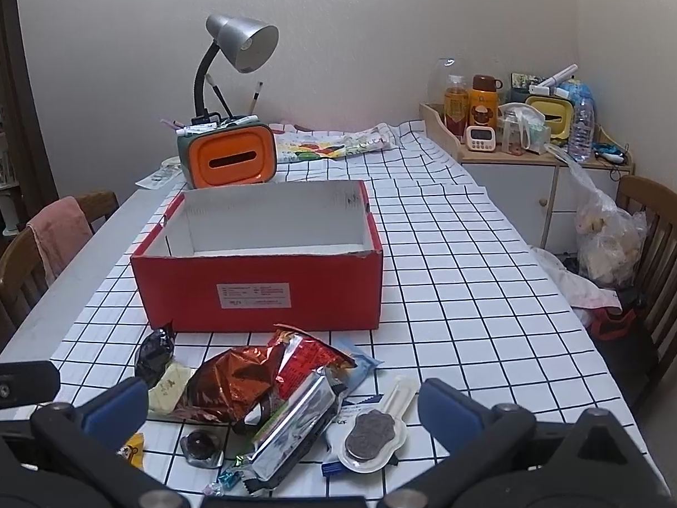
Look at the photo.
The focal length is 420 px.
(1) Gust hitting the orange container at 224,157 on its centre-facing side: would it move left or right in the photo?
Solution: left
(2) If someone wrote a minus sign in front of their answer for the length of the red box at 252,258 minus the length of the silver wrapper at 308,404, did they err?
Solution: yes
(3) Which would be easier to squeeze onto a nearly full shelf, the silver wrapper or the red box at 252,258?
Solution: the silver wrapper
